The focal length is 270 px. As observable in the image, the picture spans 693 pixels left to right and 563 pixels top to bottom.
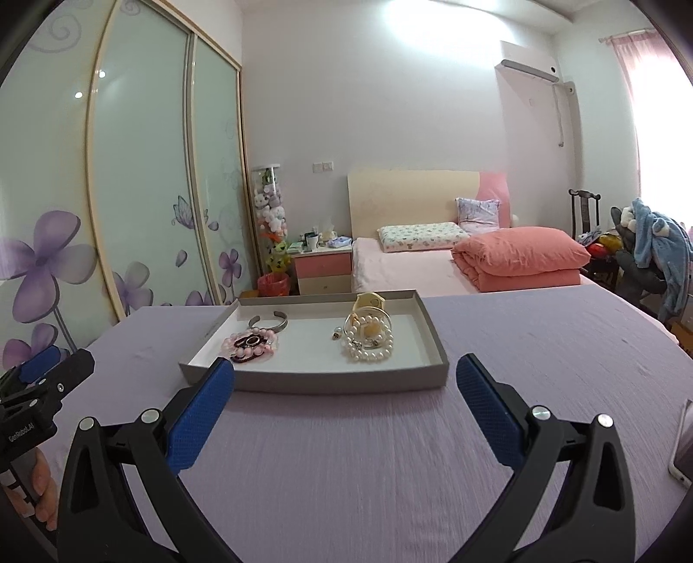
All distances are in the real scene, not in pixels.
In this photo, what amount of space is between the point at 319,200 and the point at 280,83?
1.19 m

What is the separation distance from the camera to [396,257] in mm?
1722

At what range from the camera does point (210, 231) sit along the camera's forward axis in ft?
5.09

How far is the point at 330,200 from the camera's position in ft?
7.27

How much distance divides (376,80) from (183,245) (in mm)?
2015

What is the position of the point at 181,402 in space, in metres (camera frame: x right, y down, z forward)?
(-0.054, 0.040, 0.069)

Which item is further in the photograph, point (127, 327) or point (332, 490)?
point (127, 327)

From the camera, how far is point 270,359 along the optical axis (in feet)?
1.13

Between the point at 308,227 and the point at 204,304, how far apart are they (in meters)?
1.15

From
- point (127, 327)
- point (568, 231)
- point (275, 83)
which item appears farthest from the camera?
point (568, 231)

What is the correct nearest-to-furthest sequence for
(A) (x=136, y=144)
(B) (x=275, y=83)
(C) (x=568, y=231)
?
(A) (x=136, y=144) < (B) (x=275, y=83) < (C) (x=568, y=231)

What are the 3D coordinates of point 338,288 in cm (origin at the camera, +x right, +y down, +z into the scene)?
(-5.8, 5.2, 209.8)

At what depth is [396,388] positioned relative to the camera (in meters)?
0.27

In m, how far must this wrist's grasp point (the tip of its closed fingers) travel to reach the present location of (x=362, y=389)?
0.16

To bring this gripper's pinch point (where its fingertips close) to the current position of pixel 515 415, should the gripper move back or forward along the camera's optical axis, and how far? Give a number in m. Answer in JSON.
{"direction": "back", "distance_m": 0.068}

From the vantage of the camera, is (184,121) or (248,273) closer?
(184,121)

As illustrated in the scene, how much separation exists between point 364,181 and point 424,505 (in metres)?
2.20

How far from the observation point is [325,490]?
16.6 centimetres

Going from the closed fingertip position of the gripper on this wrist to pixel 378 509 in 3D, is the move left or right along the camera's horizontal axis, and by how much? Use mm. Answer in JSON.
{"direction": "right", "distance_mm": 24}

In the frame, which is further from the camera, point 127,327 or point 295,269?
point 295,269

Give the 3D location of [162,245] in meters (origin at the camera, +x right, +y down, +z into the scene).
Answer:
(-0.920, -0.182, 1.109)

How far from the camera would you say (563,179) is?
2.01 m

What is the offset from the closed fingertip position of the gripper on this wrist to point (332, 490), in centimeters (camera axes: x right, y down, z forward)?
(-1.2, 13.1, 3.7)

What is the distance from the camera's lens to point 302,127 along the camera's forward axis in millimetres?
2003

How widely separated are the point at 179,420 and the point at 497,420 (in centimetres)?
9.9

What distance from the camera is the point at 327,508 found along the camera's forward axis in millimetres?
150

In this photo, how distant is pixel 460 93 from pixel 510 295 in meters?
2.33
